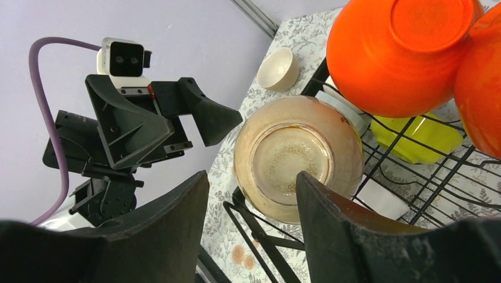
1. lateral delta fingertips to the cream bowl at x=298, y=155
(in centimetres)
Roughly 3.3 centimetres to the right.
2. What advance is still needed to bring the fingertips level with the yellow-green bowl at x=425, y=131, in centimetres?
12.4 centimetres in the pointing direction.
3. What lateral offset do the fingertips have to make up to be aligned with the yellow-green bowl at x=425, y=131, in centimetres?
I'd say 20.6 centimetres to the right.
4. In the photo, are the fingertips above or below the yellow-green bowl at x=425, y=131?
The fingertips appear below the yellow-green bowl at x=425, y=131 in the photo.
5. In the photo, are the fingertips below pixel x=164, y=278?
No.
